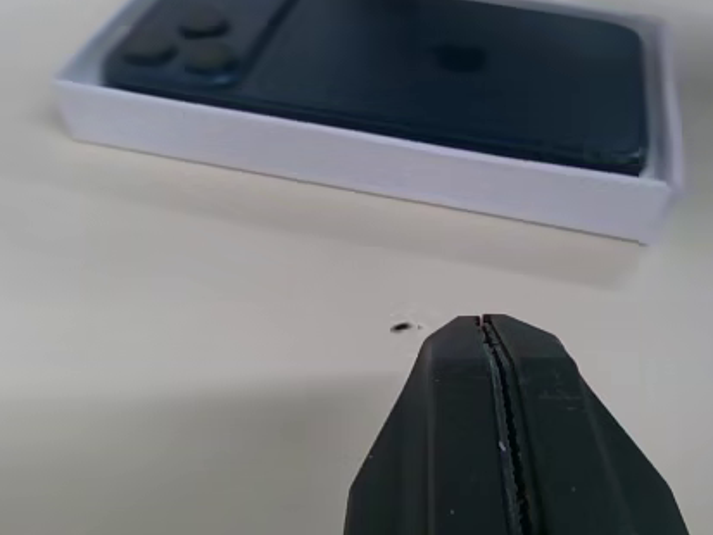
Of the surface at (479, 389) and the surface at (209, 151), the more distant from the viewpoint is the surface at (209, 151).
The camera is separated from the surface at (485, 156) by 166 mm.
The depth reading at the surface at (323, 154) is 177 mm.
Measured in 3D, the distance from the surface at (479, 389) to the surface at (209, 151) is 133 mm.
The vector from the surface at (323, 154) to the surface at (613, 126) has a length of 76 mm.
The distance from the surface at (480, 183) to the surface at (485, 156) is 8 mm.
